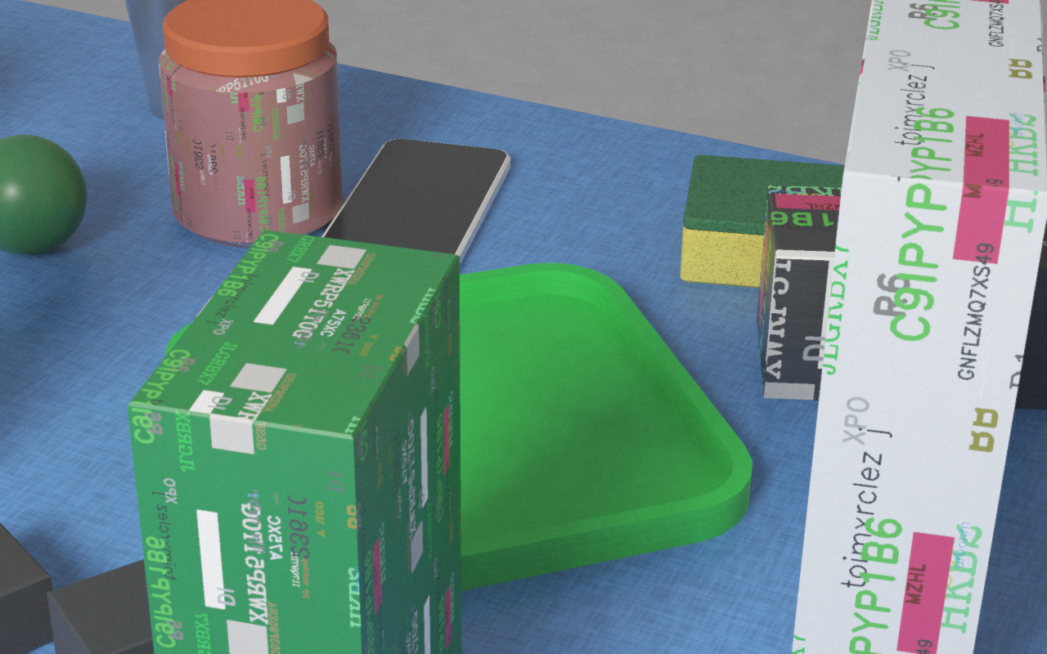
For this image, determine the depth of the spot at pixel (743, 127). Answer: 272.2 cm.
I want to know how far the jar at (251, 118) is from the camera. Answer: 89.0 cm.
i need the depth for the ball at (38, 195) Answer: 88.8 cm.
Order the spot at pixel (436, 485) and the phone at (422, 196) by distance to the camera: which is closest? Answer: The spot at pixel (436, 485).
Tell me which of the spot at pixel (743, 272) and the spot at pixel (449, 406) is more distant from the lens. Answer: The spot at pixel (743, 272).
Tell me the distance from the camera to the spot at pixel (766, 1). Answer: 313.8 cm.
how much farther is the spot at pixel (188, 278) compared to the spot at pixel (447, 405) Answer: 32.2 cm.
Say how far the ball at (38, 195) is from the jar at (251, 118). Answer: 10.3 cm.
